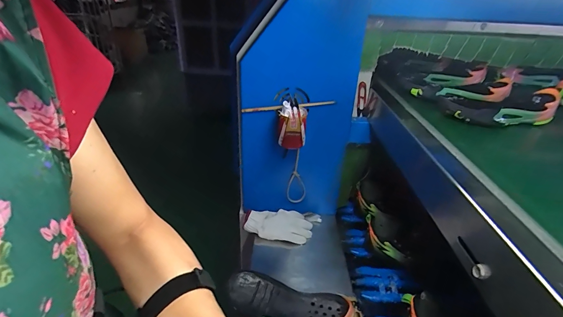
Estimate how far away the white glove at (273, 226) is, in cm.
84.8
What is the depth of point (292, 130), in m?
0.721
